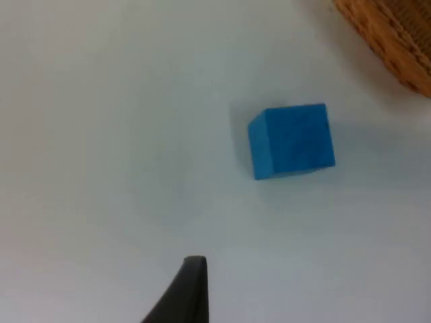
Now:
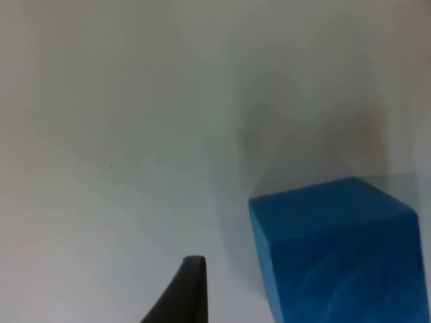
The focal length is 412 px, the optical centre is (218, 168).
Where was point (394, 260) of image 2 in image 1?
[318, 123]
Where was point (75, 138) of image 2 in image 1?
[165, 85]
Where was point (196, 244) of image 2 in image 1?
[221, 146]
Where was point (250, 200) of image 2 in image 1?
[249, 126]
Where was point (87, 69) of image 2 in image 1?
[175, 55]
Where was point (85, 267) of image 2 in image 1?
[162, 152]
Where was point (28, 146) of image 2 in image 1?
[142, 86]
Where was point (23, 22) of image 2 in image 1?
[149, 32]
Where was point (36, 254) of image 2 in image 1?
[137, 142]
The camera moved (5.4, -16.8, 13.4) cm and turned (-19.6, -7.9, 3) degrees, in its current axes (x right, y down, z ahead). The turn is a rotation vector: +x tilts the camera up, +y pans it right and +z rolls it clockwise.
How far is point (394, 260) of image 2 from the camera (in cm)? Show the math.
Same point in image 1: (318, 123)
Lens distortion: small
With the camera's turn undone = (318, 123) rotated by (19.6, 7.9, -3) degrees = (389, -46)
Parallax in y = -46 − 260 = -306 px
Pixels from centre = -46 − 168 = -214 px
Depth = (focal length × move down − pixels from centre × move ahead) ÷ parallax = (412 × (-16.8) − (-214) × 13.4) ÷ (-306) = (-6921.6 − (-2867.6)) ÷ (-306) = -4054 ÷ (-306) = 13.2 cm
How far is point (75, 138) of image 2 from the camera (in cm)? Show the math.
Same point in image 1: (165, 85)
Lens distortion: small
With the camera's turn undone = (165, 85) rotated by (19.6, 7.9, -3) degrees = (210, -76)
Parallax in y = -76 − 138 = -214 px
Pixels from centre = -76 − 168 = -244 px
Depth = (focal length × move down − pixels from centre × move ahead) ÷ parallax = (412 × (-16.8) − (-244) × 13.4) ÷ (-214) = (-6921.6 − (-3269.6)) ÷ (-214) = -3652 ÷ (-214) = 17.1 cm
